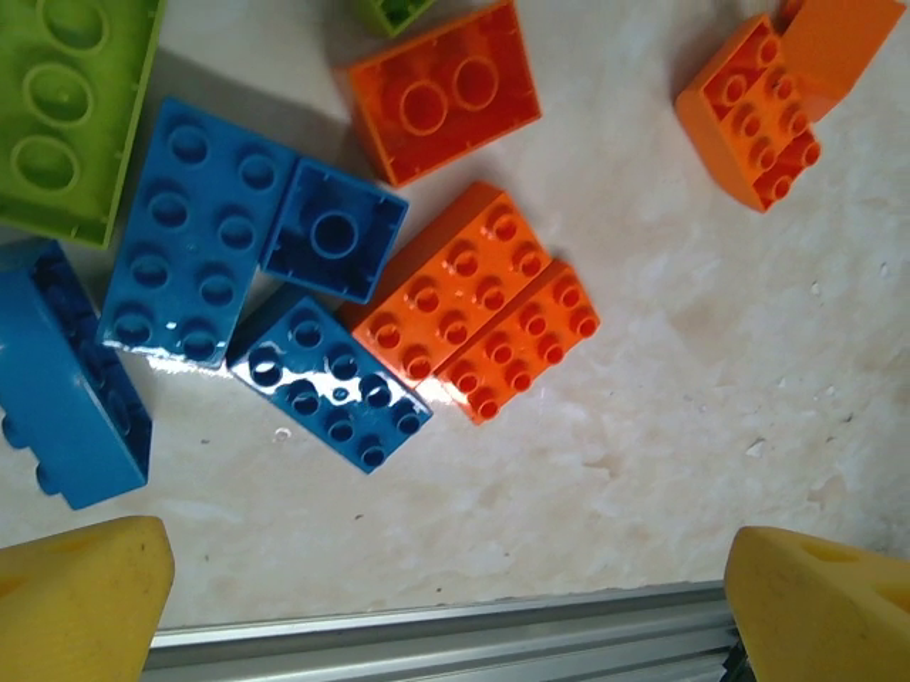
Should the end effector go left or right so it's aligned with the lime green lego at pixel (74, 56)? I'd say left.
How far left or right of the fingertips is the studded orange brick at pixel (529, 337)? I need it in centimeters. 2.9 cm right to line up with the studded orange brick at pixel (529, 337).
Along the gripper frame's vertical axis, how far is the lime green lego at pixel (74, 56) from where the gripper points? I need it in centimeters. The gripper's vertical error to the lime green lego at pixel (74, 56), expressed in its own frame, is 7.6 cm up.
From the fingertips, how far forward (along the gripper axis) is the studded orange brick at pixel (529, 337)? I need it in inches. 4.7 in along the approach axis.
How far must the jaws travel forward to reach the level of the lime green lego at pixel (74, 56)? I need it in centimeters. Still 6.5 cm.
